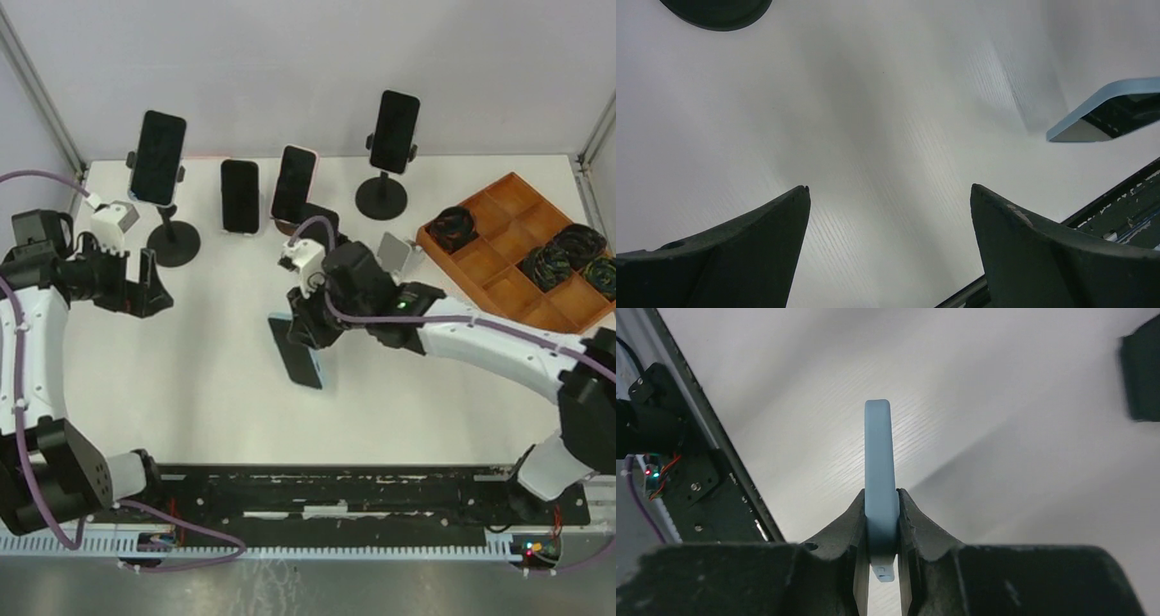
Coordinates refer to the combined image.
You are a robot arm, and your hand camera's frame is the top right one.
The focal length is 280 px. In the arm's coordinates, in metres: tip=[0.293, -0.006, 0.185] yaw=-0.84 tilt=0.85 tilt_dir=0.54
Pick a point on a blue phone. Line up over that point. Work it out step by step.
Blue phone: at (1105, 118)
Going straight down, the gripper lands at: (857, 163)
Error right in the picture ≈ 0.202 m
Error up in the picture ≈ 0.044 m
Picture right, in the arm's axes = (cos(yaw), sin(yaw)) = (cos(-0.84), sin(-0.84)) = (0.667, -0.745)
Picture up, in the arm's axes = (-sin(yaw), cos(yaw)) = (0.745, 0.667)
Move = error right × picture right + error up × picture up = 0.202 × (0.667, -0.745) + 0.044 × (0.745, 0.667) = (0.168, -0.121) m
Target = tip + move = (0.293, -0.006) + (0.168, -0.121) = (0.461, -0.127) m
Length of the move = √(0.168² + (-0.121)²) = 0.207 m
Lined up before the move (within 0.02 m)? 0.207 ≥ 0.02, so no
